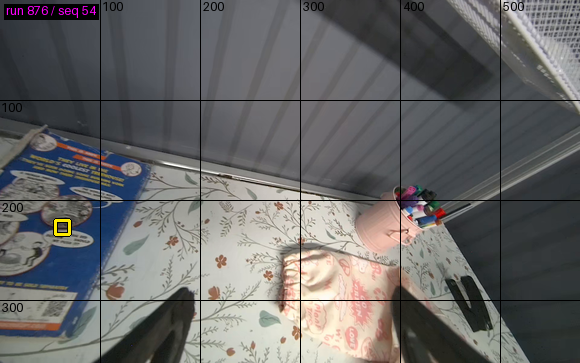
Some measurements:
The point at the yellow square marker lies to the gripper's left.
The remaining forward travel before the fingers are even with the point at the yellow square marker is 109 mm.
